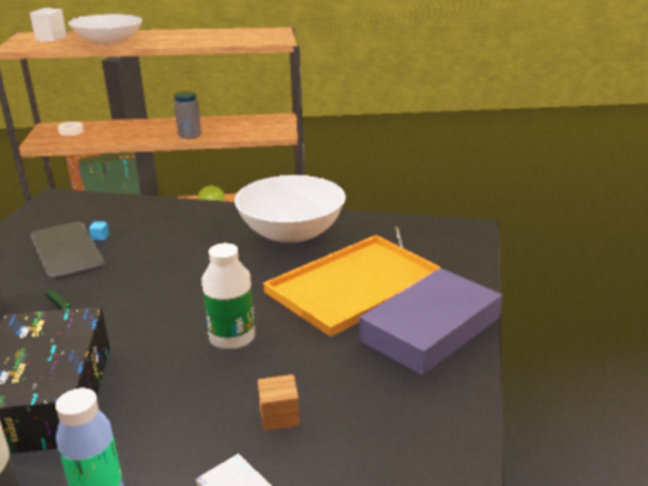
[request] Which is further into the scene, the block at pixel [278, 402] or the bowl at pixel [289, 205]?
[A] the bowl
[B] the block
[reply] A
[request] Tell me if the box at pixel [42, 370] is farther away than the tray at pixel [349, 283].
[A] Yes
[B] No
[reply] B
[request] What depth does the camera see point [242, 450] at?
[A] 13.9 inches
[B] 27.2 inches
[reply] B
